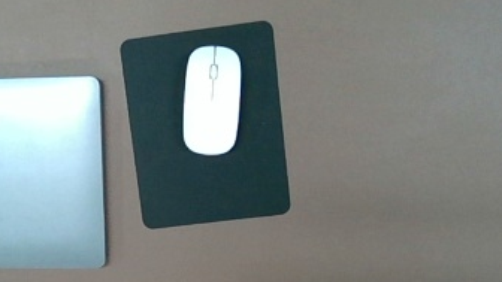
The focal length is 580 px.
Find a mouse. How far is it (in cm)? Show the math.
Location: (211, 99)
Endpoints: (208, 156), (215, 47)
Size in the image = sqrt((215 - 208)^2 + (156 - 47)^2) = 109 px
Real size: about 11.3 cm
Depth = focal length * real size / size in the image = 580 * 11.3 / 109 = 60.1 cm
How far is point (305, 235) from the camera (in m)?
0.64
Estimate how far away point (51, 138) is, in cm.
63.1
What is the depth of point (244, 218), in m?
0.64
